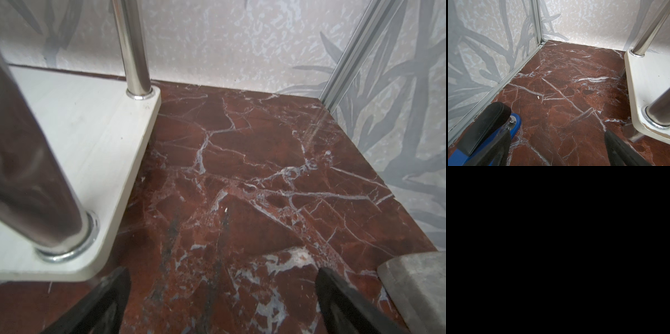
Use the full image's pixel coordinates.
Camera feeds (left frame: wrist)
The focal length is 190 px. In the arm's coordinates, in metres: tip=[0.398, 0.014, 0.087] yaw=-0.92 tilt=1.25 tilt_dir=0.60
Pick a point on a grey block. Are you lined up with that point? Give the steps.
Grey block: pixel (435, 289)
Spot straight below the gripper: (205, 310)
Offset right in the picture ~ 0.184 m
Offset up in the picture ~ 0.009 m
Picture right, in the arm's axes = (cos(yaw), sin(yaw)) = (cos(-0.92), sin(-0.92)) = (0.606, -0.796)
Picture up, in the arm's axes = (-sin(yaw), cos(yaw)) = (0.796, 0.606)
Move = offset right * picture right + offset up * picture up = 0.184 * (0.606, -0.796) + 0.009 * (0.796, 0.606) = (0.119, -0.141) m
New position = tip + move = (0.398, 0.014) + (0.119, -0.141) = (0.517, -0.127) m
Distance to move = sqrt(0.119**2 + (-0.141)**2) = 0.185 m
Lined up (within 0.02 m)? 0.185 >= 0.02, so no
